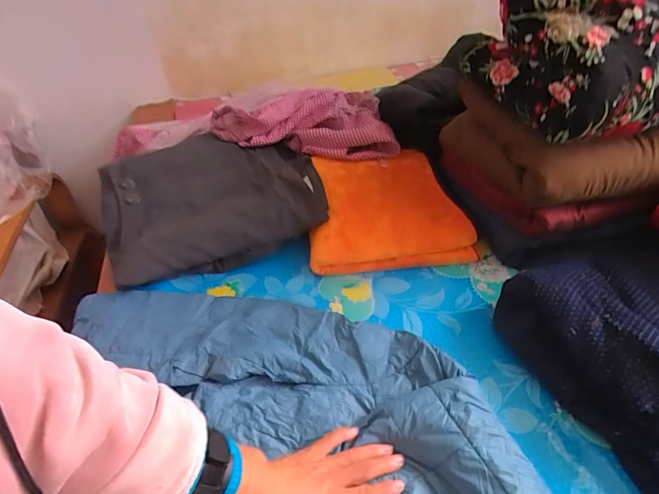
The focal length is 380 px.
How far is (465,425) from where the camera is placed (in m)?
0.431

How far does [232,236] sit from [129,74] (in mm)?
993

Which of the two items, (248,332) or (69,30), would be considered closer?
(248,332)

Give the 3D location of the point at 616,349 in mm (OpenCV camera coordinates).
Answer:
(333, 120, 441)

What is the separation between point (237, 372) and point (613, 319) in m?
0.480

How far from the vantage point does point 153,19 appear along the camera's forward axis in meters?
1.147

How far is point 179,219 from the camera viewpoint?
0.700 m

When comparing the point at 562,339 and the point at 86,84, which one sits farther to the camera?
the point at 86,84

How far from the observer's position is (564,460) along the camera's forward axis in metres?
0.448

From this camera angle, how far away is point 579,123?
479mm

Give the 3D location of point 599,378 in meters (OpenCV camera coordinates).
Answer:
(0.313, 0.152, 0.441)

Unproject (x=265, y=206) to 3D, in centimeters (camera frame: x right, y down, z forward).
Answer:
(-12.0, -7.6, 70.9)

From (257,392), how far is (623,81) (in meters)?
0.600

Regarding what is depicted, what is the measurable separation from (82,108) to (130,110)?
188 millimetres

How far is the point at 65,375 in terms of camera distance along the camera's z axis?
270 mm

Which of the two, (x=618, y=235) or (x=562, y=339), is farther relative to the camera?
(x=618, y=235)

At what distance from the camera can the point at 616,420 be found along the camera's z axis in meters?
0.430

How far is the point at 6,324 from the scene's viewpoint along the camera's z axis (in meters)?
0.249

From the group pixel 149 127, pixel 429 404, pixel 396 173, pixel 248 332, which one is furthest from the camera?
pixel 149 127

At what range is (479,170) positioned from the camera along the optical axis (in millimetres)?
702

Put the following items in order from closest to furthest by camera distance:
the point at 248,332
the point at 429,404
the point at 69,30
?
the point at 429,404 → the point at 248,332 → the point at 69,30

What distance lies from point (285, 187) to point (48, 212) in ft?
3.415

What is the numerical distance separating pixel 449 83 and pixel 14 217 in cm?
116.0
